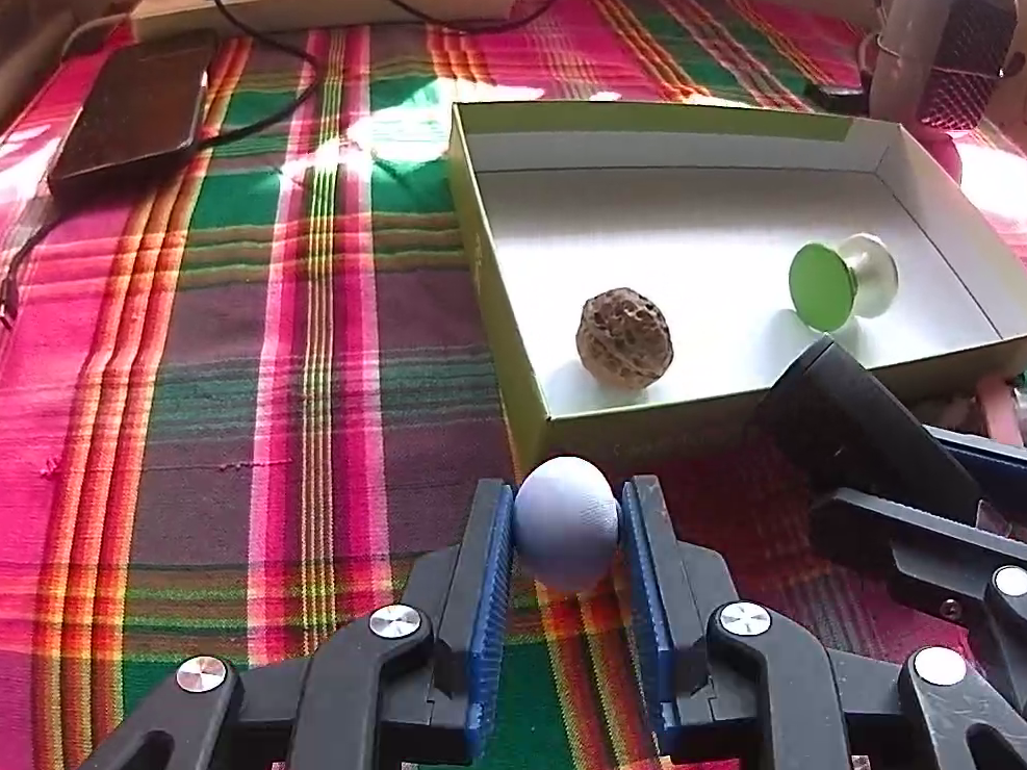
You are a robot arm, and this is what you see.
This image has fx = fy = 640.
Operator: In a coordinate system for this image where y increases upward, would the white ball get a higher y value than the phone?
Robot: no
Operator: If I want a cropped picture showing the green-and-white spool without the brown walnut, should I cut from the left or right side?
Robot: left
Operator: Which sits closer to the frame's right border: the phone or the brown walnut?
Robot: the brown walnut
Operator: To put a marker next to the green-and-white spool on the side nearest the phone, should it go on the right or left of the green-and-white spool in the photo?
Robot: left
